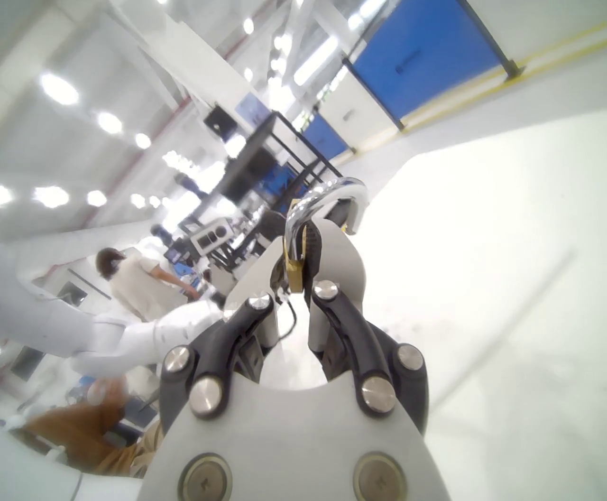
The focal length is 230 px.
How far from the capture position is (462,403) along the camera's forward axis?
7.59 inches

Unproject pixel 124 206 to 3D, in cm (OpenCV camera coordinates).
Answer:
(-419.6, -90.5, 533.9)

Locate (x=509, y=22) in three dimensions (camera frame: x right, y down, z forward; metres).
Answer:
(1.509, -1.594, 1.401)

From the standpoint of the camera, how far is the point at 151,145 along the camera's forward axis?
5.001 meters

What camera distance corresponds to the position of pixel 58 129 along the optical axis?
10.739ft

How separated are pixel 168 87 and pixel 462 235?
5707 mm

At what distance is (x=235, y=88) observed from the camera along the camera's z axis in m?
3.250

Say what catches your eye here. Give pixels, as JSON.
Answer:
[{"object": "silver shackle", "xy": [332, 194]}]

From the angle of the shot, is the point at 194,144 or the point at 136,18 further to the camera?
the point at 194,144

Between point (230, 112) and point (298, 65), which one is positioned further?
point (298, 65)

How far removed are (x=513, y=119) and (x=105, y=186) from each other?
266.59 inches

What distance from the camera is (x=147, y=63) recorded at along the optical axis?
11.793 ft

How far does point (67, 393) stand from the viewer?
3.882 meters

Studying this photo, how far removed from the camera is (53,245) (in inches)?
161.26

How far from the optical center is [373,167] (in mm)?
3071

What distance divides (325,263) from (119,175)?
666.8 centimetres

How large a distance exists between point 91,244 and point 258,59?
5.275 metres

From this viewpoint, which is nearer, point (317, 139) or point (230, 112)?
point (230, 112)
